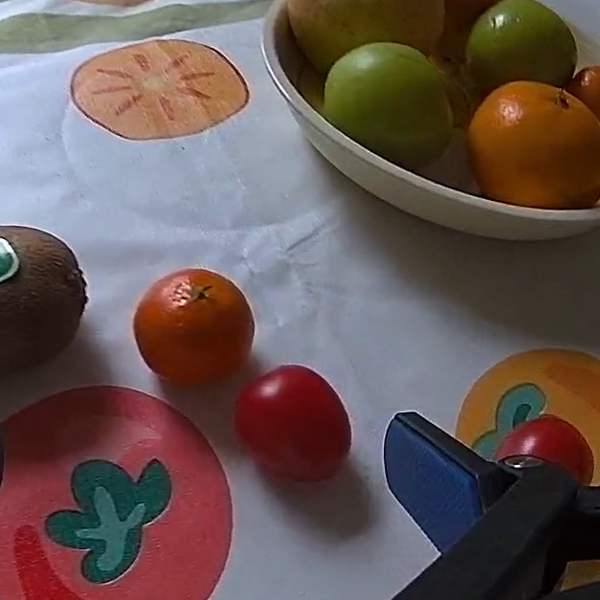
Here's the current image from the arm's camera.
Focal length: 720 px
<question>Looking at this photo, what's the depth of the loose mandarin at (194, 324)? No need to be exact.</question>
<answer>21 cm</answer>
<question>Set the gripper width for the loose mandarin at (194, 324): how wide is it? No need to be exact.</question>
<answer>4 cm</answer>
